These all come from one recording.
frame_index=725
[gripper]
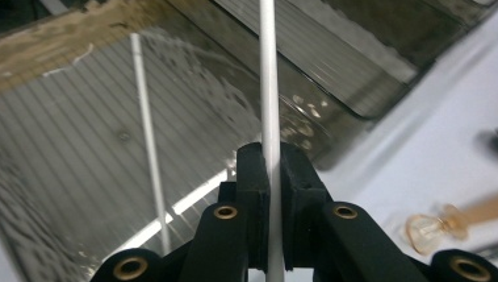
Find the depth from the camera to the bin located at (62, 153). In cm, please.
roughly 22 centimetres
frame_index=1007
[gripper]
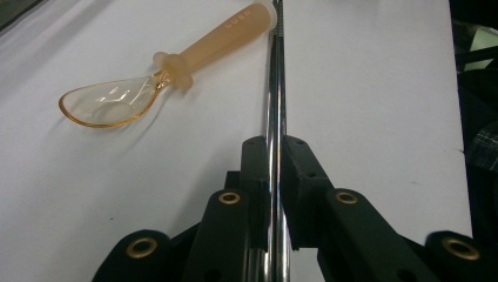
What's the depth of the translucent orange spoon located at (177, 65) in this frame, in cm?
roughly 13 centimetres
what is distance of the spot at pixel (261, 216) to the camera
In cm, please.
roughly 8 centimetres
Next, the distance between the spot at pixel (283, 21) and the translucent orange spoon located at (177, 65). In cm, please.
roughly 9 centimetres
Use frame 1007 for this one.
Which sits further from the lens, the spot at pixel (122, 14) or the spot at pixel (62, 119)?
the spot at pixel (122, 14)
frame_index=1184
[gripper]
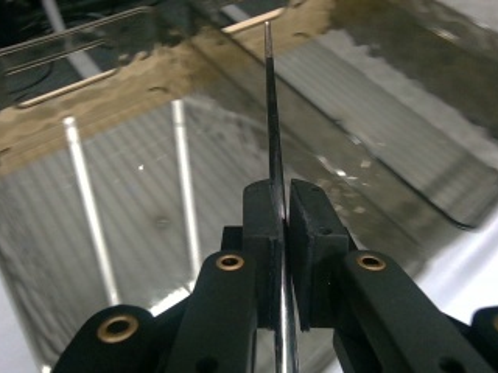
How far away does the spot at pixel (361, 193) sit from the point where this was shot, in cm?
roughly 21 centimetres
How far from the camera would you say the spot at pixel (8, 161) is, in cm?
roughly 26 centimetres
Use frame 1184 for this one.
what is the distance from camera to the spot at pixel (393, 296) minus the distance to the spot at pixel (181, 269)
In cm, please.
roughly -16 centimetres
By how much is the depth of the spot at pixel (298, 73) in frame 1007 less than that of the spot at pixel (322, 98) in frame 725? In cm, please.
3 centimetres
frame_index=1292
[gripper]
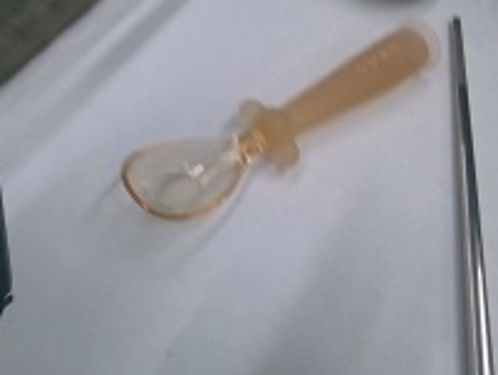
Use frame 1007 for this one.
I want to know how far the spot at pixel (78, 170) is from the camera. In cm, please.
roughly 11 centimetres
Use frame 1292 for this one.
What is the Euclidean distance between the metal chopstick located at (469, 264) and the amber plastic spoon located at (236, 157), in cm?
roughly 8 centimetres
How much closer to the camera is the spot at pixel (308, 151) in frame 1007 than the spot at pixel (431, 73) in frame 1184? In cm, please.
23 centimetres
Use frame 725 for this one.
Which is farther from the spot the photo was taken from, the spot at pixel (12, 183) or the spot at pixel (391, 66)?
the spot at pixel (391, 66)
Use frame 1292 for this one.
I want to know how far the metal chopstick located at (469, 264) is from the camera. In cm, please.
roughly 17 centimetres
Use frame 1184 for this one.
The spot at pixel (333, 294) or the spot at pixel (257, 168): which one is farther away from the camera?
the spot at pixel (257, 168)
